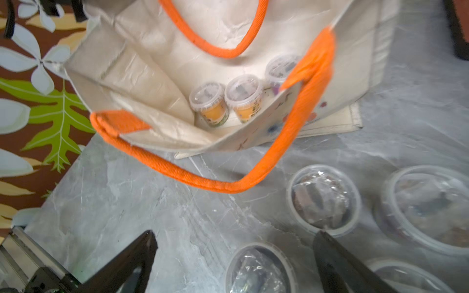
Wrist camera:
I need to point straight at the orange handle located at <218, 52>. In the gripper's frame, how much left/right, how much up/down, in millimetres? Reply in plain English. It's 28 millimetres to the left and 96 millimetres up.
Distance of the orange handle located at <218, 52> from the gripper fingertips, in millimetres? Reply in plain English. 286 millimetres, roughly.
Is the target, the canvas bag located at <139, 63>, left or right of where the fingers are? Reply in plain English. Pretty sure it's left.
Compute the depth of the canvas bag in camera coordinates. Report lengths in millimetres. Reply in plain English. 213 millimetres, roughly.
